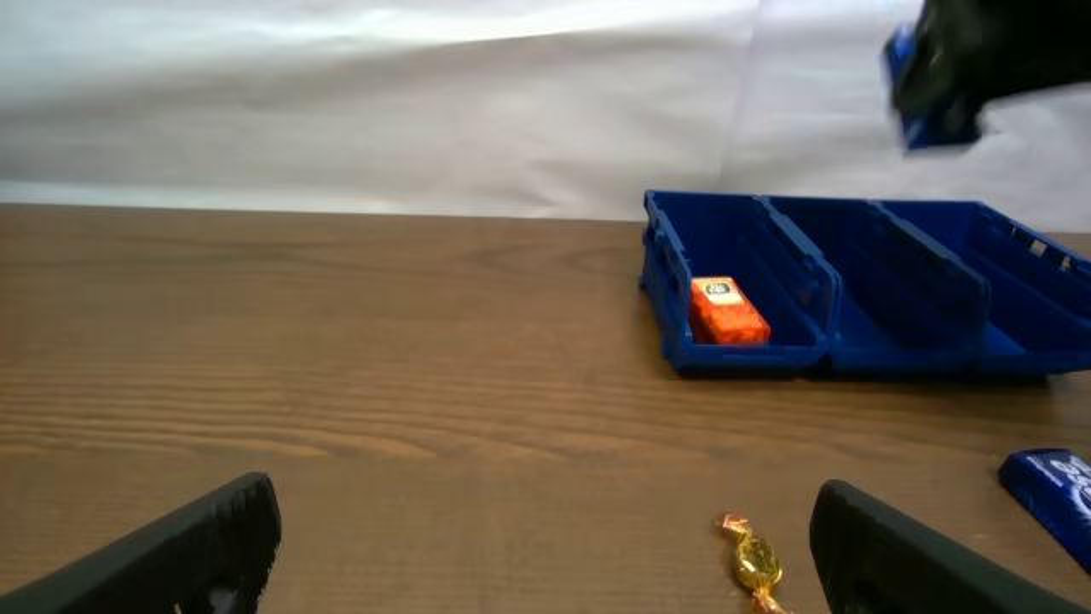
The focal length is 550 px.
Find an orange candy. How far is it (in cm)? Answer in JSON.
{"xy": [725, 318], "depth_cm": 37.2}
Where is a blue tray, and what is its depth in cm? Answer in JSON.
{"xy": [899, 287], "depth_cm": 42.0}
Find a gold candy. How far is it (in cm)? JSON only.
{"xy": [759, 570], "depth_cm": 25.7}
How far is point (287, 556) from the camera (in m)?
0.261
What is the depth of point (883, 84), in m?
0.526
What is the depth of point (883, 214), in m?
0.435
